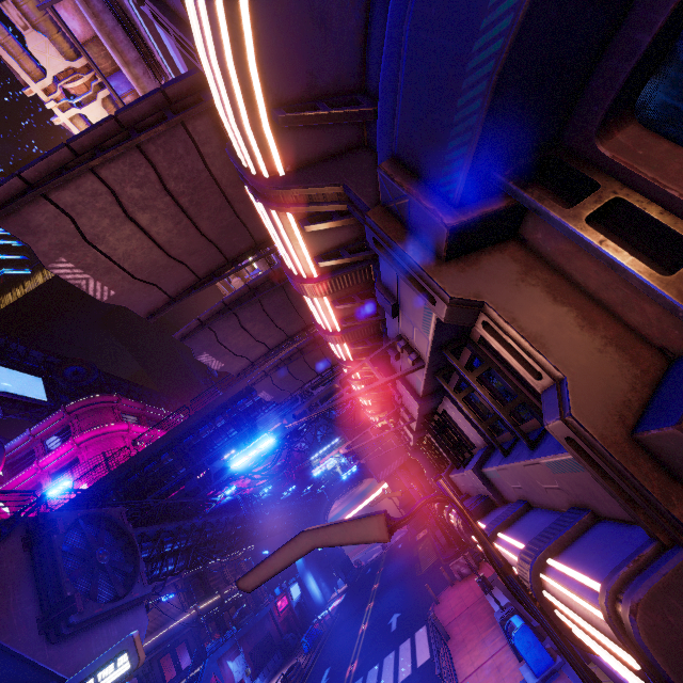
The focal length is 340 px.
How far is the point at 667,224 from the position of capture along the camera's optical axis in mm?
1675

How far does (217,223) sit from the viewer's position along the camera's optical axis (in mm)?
7777

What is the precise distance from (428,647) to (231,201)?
20.4 meters

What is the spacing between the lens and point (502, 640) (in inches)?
477

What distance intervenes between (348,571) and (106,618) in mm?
45077

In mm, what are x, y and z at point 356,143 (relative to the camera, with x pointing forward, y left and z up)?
(3162, -143, 1833)

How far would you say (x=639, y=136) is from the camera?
181 centimetres

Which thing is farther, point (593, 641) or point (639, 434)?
point (593, 641)

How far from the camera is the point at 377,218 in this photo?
2.72 m

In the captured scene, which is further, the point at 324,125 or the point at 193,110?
the point at 193,110

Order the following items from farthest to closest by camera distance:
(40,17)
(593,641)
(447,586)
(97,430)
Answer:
(97,430)
(447,586)
(40,17)
(593,641)

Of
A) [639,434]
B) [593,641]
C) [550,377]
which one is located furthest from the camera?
[593,641]

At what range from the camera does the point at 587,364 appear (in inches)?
80.9

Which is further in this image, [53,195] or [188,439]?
[188,439]

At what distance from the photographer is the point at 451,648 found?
45.9 ft

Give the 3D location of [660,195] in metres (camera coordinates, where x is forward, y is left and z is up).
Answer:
(1.70, -1.58, 0.72)

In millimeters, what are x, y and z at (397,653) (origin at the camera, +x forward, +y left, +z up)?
(17656, -2897, -16139)

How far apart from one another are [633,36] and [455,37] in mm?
762

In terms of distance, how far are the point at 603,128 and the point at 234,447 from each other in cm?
2947

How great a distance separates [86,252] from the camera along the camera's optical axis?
261 inches

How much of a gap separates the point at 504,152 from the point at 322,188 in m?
1.66

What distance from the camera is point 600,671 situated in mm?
8297

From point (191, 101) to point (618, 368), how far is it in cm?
686
